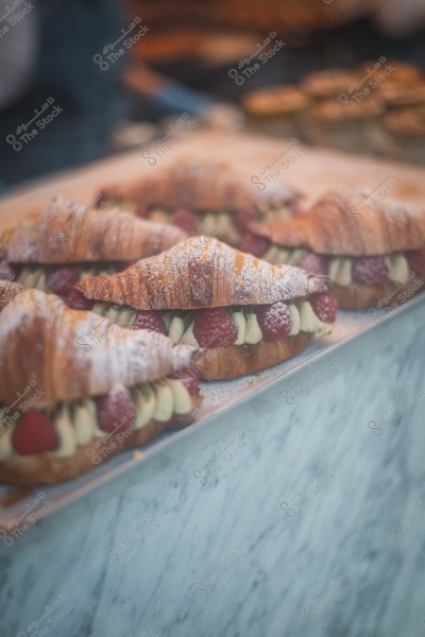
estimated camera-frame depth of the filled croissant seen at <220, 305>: 57 centimetres
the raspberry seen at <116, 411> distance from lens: 51 centimetres
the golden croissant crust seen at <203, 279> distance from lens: 58 centimetres
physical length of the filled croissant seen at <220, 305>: 14 centimetres
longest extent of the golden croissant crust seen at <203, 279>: 14 centimetres
